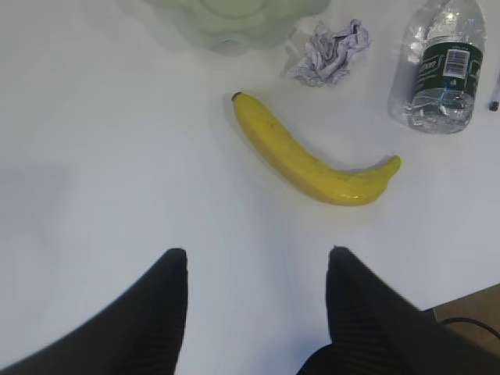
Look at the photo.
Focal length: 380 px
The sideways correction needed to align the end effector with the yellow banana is 5.6cm right.
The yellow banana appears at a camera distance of 39.4cm.
